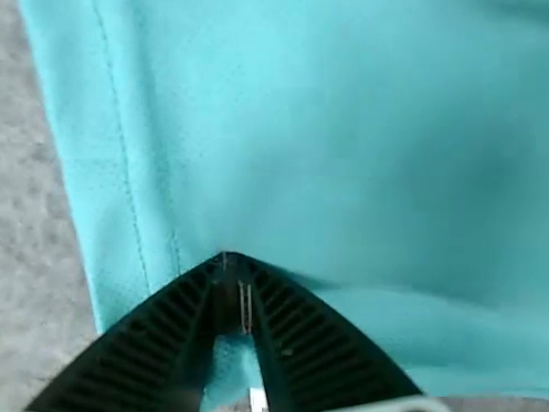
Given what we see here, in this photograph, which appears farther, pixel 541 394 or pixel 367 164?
pixel 541 394

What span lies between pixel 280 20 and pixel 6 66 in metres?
0.058

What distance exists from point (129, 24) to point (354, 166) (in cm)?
5.8

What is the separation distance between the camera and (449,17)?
0.340 feet

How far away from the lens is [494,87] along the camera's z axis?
0.360 ft

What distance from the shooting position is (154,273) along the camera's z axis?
0.125 m

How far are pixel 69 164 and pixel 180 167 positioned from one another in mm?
25

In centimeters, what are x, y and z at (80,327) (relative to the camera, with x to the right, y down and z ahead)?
(-5.1, 3.2, 13.2)

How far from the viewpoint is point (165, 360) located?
9.3 centimetres

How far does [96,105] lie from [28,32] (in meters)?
0.019

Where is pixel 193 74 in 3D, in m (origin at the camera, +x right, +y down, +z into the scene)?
(-0.017, -0.028, 0.108)

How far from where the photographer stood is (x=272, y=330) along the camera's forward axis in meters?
0.100

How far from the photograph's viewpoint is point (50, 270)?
0.406 ft

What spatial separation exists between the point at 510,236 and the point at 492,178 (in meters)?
0.017

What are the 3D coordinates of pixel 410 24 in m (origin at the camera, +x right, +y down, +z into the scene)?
(0.028, -0.037, 0.104)

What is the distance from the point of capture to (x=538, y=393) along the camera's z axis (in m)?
0.145

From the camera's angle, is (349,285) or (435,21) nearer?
(435,21)

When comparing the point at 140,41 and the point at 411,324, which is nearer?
the point at 140,41

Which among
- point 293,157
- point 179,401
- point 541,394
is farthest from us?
point 541,394

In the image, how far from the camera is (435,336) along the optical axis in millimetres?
135

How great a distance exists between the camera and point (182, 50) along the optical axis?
10.5 cm

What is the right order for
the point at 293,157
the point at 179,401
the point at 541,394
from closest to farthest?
the point at 179,401 → the point at 293,157 → the point at 541,394
